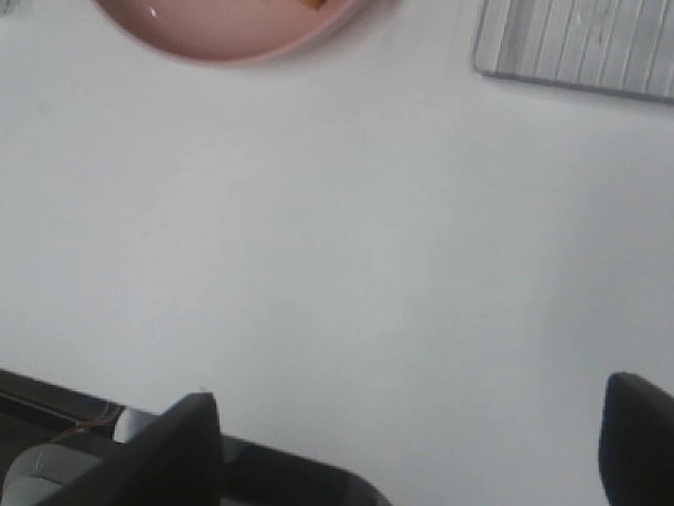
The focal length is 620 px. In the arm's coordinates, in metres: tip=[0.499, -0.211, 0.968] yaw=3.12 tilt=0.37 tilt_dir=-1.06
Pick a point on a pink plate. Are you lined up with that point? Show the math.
Pink plate: at (212, 25)
Going straight down, the gripper lands at: (467, 305)
Error right in the image ≈ -0.142 m
Error up in the image ≈ 0.151 m
Image right, in the arm's axes = (cos(yaw), sin(yaw)) = (cos(3.12), sin(3.12)) = (-1.000, 0.022)
Image up, in the arm's axes = (-sin(yaw), cos(yaw)) = (-0.022, -1.000)
Move = error right * image right + error up * image up = -0.142 * (-1.000, 0.022) + 0.151 * (-0.022, -1.000) = (0.139, -0.154) m
New position = tip + move = (0.499, -0.211) + (0.139, -0.154) = (0.638, -0.365) m
Distance to move = sqrt(0.139^2 + (-0.154)^2) = 0.207 m
Lined up (within 0.02 m)? 0.207 >= 0.02, so no
